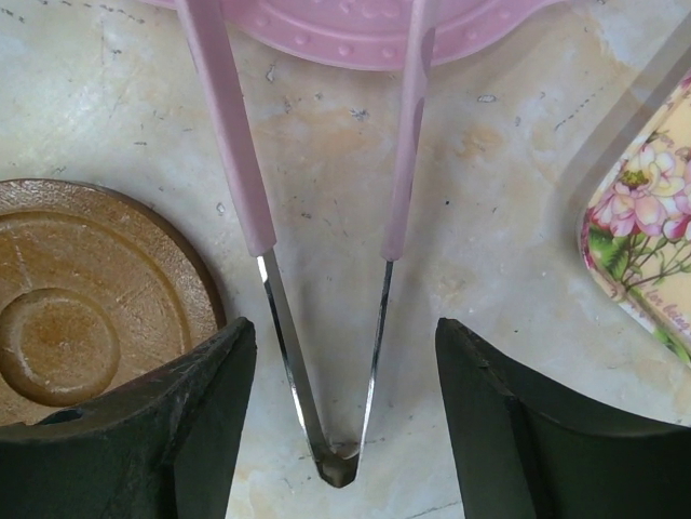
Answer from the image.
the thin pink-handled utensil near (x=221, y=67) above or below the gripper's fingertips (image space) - above
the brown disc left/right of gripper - left
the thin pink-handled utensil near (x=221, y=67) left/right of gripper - left
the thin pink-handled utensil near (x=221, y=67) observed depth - 12.5 cm
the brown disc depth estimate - 15.1 cm
